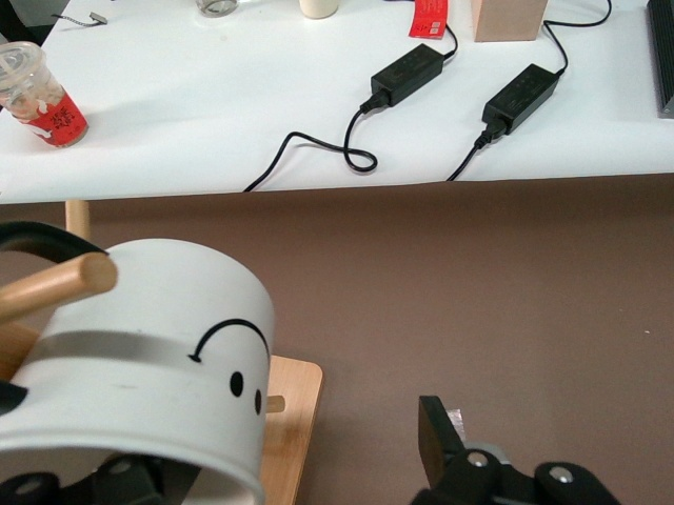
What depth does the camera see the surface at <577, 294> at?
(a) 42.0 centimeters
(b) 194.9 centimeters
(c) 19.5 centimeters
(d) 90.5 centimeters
(a) 42.0 centimeters
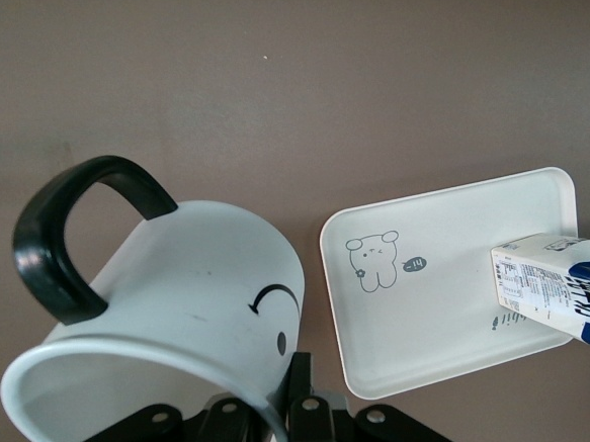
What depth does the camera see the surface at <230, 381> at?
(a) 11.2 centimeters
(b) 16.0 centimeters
(a) 11.2 centimeters
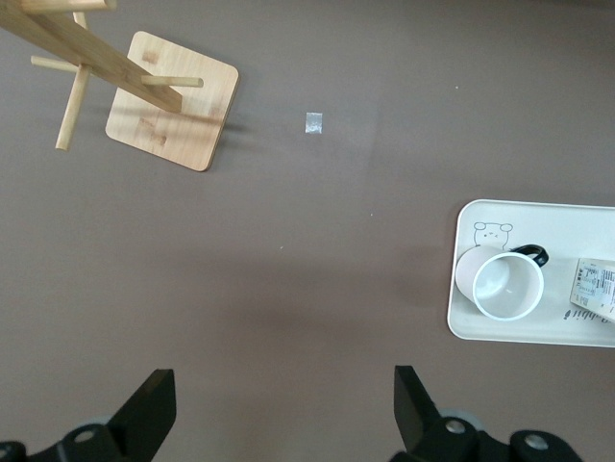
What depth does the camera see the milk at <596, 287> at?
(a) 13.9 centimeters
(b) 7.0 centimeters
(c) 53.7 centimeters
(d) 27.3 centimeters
(c) 53.7 centimeters
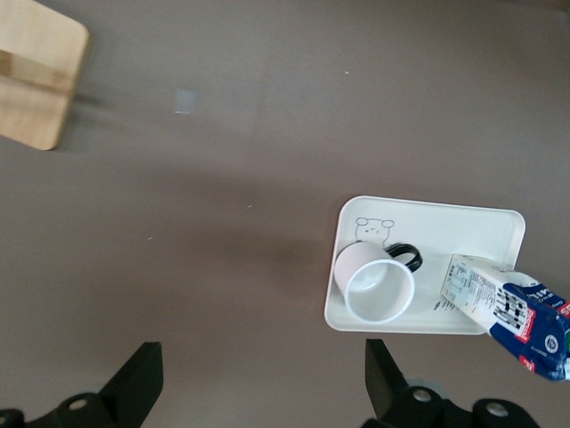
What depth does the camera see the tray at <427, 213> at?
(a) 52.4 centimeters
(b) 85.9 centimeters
(a) 52.4 centimeters
